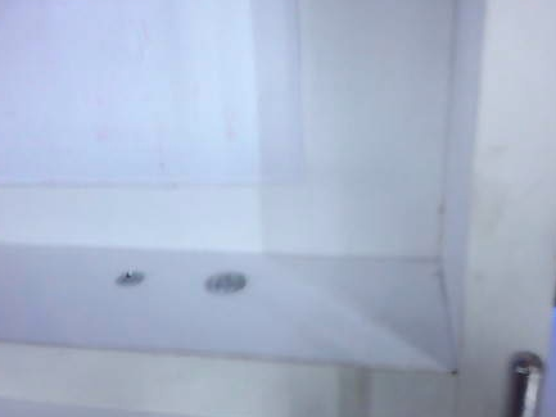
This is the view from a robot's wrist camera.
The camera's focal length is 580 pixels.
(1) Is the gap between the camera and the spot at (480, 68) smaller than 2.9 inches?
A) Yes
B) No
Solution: B
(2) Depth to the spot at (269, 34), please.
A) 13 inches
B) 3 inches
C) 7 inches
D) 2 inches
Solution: C
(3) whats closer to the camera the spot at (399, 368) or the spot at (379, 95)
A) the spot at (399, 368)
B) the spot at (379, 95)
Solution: A
